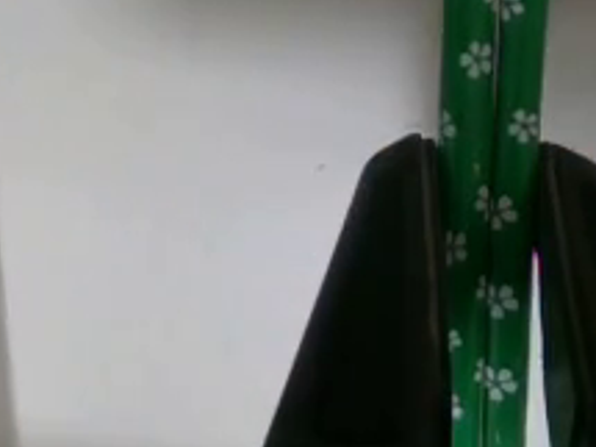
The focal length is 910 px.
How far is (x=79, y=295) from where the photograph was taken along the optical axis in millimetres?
191

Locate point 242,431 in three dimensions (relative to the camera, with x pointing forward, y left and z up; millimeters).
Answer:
(199, 11, -45)

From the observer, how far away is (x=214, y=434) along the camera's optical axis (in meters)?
0.201

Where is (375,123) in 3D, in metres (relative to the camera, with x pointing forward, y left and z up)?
(0.162, -0.014, 0.018)

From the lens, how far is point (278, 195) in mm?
171

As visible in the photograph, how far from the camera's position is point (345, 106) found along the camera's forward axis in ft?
0.530

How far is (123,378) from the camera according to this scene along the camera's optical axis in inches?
7.82

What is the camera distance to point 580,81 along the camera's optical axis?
15.1 centimetres

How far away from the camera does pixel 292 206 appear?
0.563 ft

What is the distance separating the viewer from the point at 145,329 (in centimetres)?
19.2

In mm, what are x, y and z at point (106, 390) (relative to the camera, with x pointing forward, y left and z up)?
(201, 40, -35)

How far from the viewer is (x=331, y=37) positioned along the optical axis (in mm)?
157
